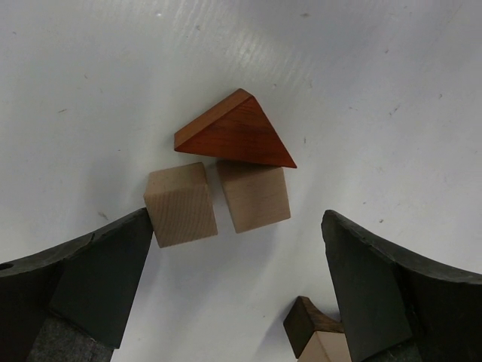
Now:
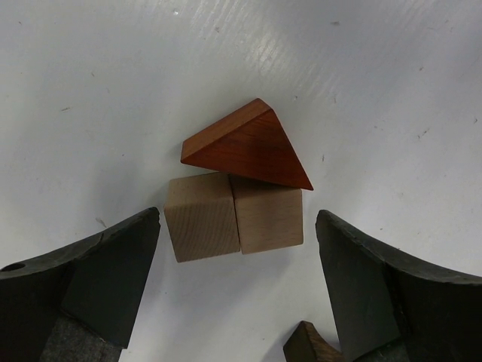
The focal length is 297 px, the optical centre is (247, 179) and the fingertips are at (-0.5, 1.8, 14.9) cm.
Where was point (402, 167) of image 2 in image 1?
[378, 143]
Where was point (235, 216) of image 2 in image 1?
[225, 198]
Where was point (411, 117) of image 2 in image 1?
[382, 96]
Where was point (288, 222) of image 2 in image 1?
[274, 198]
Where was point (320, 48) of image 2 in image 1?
[293, 39]
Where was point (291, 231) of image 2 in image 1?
[279, 207]
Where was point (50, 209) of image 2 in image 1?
[53, 206]
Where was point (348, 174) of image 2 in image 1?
[329, 153]
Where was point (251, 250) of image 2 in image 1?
[244, 229]
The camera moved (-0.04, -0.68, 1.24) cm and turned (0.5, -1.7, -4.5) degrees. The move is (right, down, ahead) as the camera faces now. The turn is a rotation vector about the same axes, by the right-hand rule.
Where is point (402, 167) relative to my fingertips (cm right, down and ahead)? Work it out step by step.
Match in image 1: (378, 143)
Lens distortion: small
Corrected for the turn = (378, 143) rotated by (-0.5, 1.7, 4.5) degrees = (391, 156)
Disparity in x = 391 - 402 = -11 px
Pixels from centre = 391 - 247 = 144 px
Depth = (focal length · move right - pixels from centre · move ahead) / disparity = (297 · (-0.04) - 144 · 1.24) / (-11) = (-11.88 - 178.56) / (-11) = -190.44 / (-11) = 17.3 cm
Right of the camera = (x - centre x) · depth / focal length = (402 - 247) · 17.3 / 297 = 9.0 cm
Down from the camera = (y - centre y) · depth / focal length = (167 - 179) · 17.3 / 297 = -0.7 cm
From the fingertips = (right, down, depth) - fingertips = (9.0, -0.7, 17.3) - (-0.5, 1.8, 14.9) = (9.5, -2.5, 2.4) cm
If I closed now, would that point be between the fingertips? no
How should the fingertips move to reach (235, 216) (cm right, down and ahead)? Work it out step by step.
Match in image 1: (225, 198)
Lens distortion: small
Corrected for the turn = (225, 198) rotated by (-0.5, 1.7, 4.5) degrees = (232, 199)
Disparity in y = 199 - 216 = -17 px
Pixels from centre = 199 - 179 = 20 px
Depth = (focal length · move down - pixels from centre · move ahead) / disparity = (297 · (-0.68) - 20 · 1.24) / (-17) = (-201.96 - 24.8) / (-17) = -226.76 / (-17) = 13.3 cm
Right of the camera = (x - centre x) · depth / focal length = (235 - 247) · 13.3 / 297 = -0.5 cm
Down from the camera = (y - centre y) · depth / focal length = (216 - 179) · 13.3 / 297 = 1.7 cm
From the fingertips = (right, down, depth) - fingertips = (-0.5, 1.7, 13.3) - (-0.5, 1.8, 14.9) = (0.0, -0.1, -1.6) cm
If I closed now, would that point be between the fingertips? maybe
